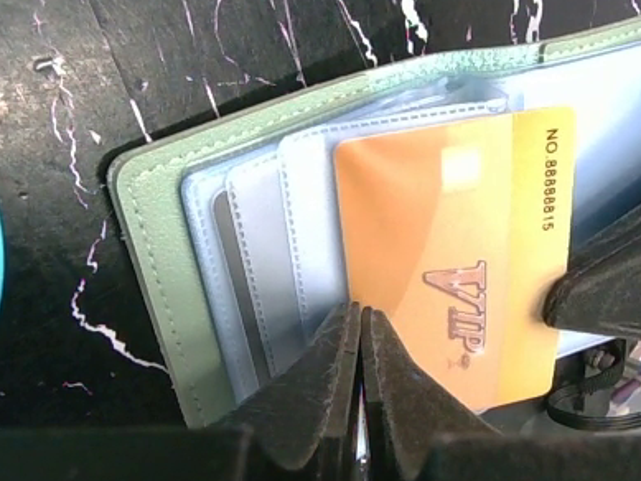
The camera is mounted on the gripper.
distant one of the card holder at column 167, row 211, the orange credit card at column 445, row 241: orange credit card
depth to the spot at pixel column 65, row 231 (cm): 11.0
viewer distance to the spot at pixel column 65, row 315 (cm): 11.4
the card holder at column 167, row 211–the orange credit card at column 445, row 241 distance (cm): 6.0
lens-to-spot at pixel column 429, row 381 distance (cm): 9.6
which farther the spot at pixel column 198, row 358 vs the spot at pixel column 546, row 290: spot at pixel column 546, row 290
